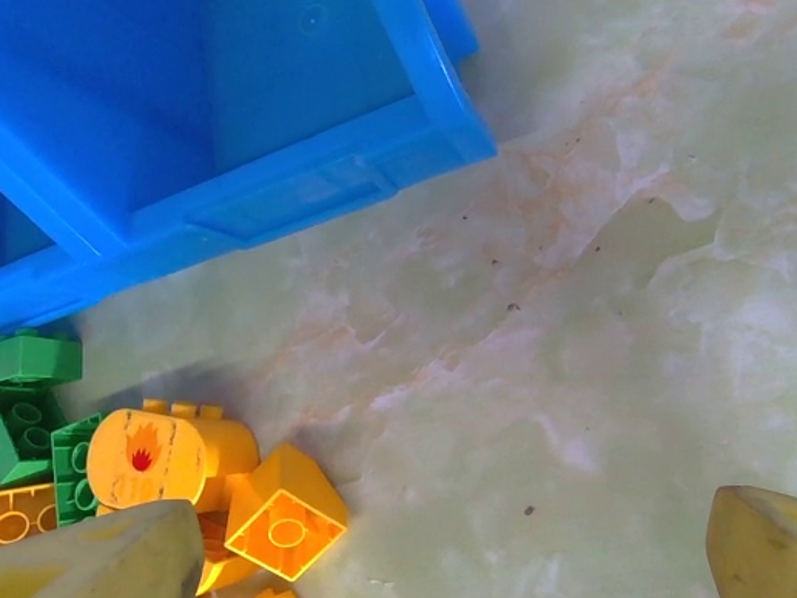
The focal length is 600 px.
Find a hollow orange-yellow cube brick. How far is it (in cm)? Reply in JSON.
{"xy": [289, 514], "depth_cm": 21.6}
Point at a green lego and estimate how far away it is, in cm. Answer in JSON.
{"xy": [11, 421], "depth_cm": 28.0}
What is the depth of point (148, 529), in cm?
8.0
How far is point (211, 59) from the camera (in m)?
0.307
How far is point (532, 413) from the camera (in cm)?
21.3
